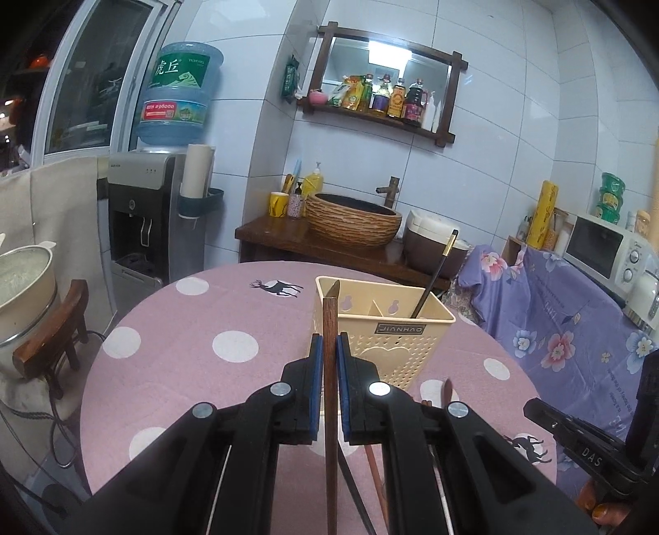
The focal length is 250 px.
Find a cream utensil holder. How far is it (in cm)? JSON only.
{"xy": [378, 320], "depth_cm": 21.5}
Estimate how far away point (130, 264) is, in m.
0.731
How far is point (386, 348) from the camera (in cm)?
23.5
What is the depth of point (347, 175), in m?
1.168
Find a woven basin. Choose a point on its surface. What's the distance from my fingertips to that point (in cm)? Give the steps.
Where the fingertips would meet: pixel (329, 341), depth ≈ 13.1 cm
Woven basin: pixel (346, 219), depth ≈ 82.5 cm
Forward = object depth − fingertip depth = 82.5 − 13.1 = 69.4 cm
Right of the fingertips ≈ 5.5 cm
Down from the fingertips ≈ -22.1 cm
Distance = √(forward² + right² + down²) = √(69.4² + 5.5² + (-22.1)²) = 73.0 cm
